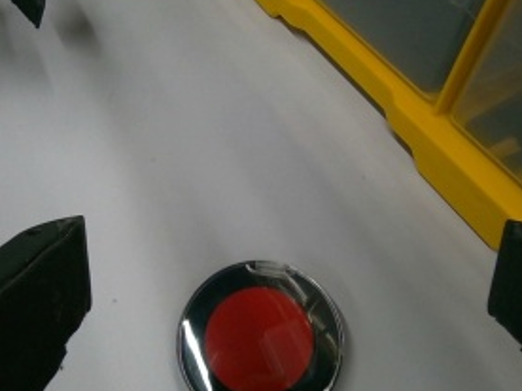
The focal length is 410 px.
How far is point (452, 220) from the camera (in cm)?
18.6
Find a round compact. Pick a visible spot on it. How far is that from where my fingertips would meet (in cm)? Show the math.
Where the fingertips would meet: at (279, 222), depth: about 11.2 cm
Round compact: at (260, 327), depth: about 15.7 cm
Forward = object depth - fingertip depth = 15.7 - 11.2 = 4.5 cm
Right of the fingertips: about -0.4 cm
Down from the fingertips: about 4.3 cm
Straight-line distance = sqrt(forward^2 + right^2 + down^2) = sqrt(4.5^2 + (-0.4)^2 + 4.3^2) = 6.2 cm
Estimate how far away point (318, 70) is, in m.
0.24
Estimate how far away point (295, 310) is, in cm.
16.0
